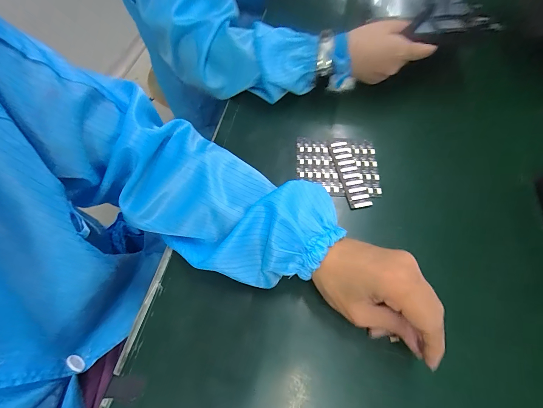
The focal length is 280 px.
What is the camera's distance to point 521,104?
0.65 metres

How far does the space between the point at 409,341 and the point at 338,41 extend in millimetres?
343

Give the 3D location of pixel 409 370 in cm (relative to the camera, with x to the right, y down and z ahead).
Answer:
(12.1, 14.6, 24.5)

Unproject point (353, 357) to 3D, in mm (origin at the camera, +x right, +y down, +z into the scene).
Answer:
(73, 138, 249)

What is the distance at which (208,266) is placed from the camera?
0.26 m

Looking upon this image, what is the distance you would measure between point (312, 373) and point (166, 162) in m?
0.24

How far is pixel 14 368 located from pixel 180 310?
0.411 ft

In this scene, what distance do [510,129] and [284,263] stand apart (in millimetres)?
805

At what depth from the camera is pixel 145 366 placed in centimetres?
24.8

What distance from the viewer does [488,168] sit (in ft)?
1.72

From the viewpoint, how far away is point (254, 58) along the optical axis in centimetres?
36.6

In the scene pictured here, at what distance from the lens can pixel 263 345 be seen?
0.25 meters

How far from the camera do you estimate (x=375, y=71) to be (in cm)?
37.9

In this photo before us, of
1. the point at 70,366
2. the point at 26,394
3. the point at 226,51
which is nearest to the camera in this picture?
the point at 26,394

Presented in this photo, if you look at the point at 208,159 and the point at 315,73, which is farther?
the point at 315,73

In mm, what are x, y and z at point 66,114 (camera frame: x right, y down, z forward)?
(-155, -68, 211)

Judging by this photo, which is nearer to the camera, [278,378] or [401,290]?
[401,290]

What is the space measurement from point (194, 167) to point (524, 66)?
69.4cm

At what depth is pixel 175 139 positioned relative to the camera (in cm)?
28.5

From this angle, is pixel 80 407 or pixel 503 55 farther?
pixel 503 55

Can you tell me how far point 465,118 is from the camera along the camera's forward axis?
0.71 meters

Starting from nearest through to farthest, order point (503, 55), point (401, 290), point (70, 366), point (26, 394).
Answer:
point (401, 290)
point (26, 394)
point (70, 366)
point (503, 55)

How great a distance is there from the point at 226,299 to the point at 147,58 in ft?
2.27
